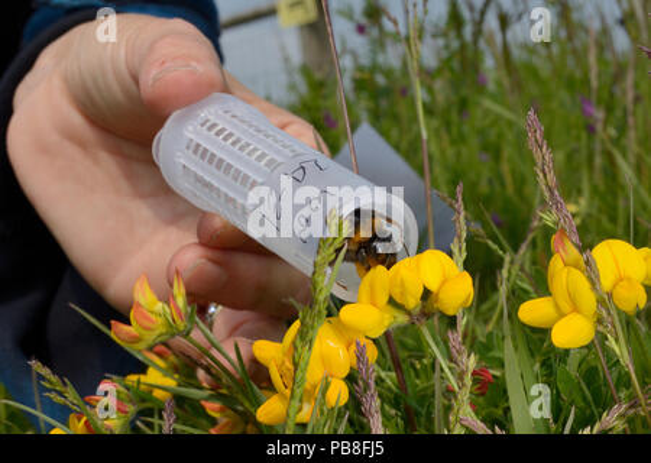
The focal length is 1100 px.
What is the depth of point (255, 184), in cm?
27.4
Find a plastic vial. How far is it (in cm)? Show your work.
Location: (275, 185)
Edge pixels: (162, 128), (411, 252)
Size in pixels = sqrt((411 - 162)**2 + (252 - 128)**2) = 278 px
Actual size ~ 7.0 cm
Distance = focal length * actual size / size in pixels = 1100 * 7.0 / 278 = 27.7 cm
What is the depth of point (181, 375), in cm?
28.1
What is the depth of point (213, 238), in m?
0.33
